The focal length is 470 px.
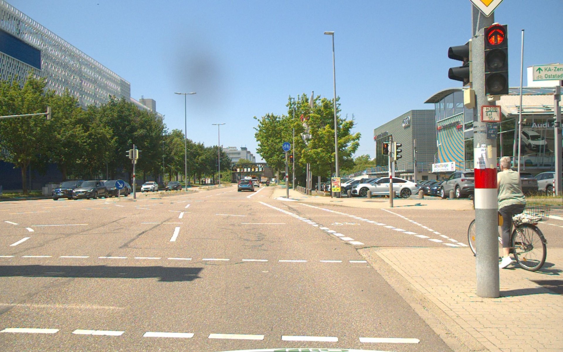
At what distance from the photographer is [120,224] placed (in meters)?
14.4

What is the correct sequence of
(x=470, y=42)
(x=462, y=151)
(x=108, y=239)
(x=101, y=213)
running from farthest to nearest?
(x=462, y=151) → (x=101, y=213) → (x=108, y=239) → (x=470, y=42)

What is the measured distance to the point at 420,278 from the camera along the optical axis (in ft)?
22.8

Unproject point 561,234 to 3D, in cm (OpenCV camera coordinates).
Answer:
(684, 146, 1176)

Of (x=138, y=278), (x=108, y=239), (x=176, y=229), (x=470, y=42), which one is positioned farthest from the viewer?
(x=176, y=229)

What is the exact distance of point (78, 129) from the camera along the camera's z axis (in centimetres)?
6098

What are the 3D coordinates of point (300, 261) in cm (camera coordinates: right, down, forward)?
(26, 149, 841)

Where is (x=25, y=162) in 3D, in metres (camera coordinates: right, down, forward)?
(-30.20, -1.23, 54.95)

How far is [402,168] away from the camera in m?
75.4

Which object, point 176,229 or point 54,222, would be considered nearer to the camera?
point 176,229

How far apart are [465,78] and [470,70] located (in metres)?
0.20

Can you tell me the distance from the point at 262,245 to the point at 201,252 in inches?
59.8

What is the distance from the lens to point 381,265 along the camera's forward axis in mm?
8115

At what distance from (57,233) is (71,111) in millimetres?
49171

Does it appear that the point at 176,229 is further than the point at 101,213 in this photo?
No

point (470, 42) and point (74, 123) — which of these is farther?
point (74, 123)

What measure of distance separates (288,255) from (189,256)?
185cm

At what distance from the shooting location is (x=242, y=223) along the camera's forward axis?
14793mm

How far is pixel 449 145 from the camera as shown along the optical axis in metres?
59.4

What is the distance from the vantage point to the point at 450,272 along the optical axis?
24.2 feet

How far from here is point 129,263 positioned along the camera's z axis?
8.07 metres

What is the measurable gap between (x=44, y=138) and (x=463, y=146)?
47.5 meters

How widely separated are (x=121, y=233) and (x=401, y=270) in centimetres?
782
